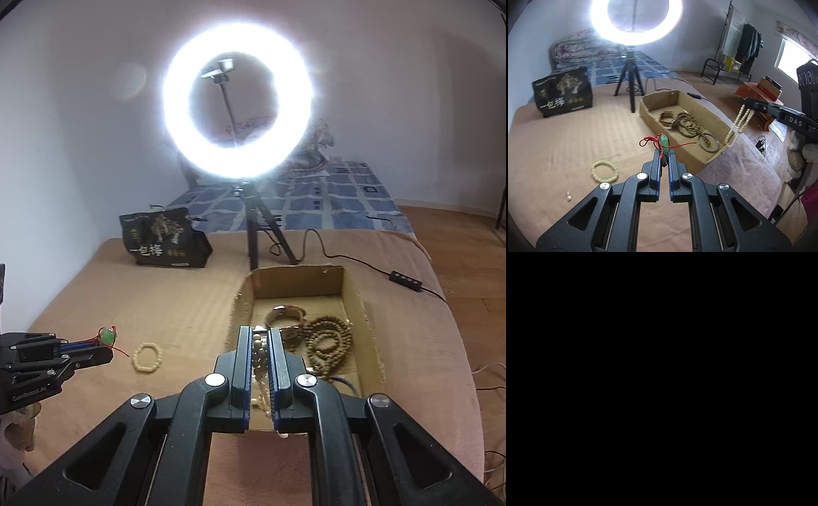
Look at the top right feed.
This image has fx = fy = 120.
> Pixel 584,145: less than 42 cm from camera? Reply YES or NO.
YES.
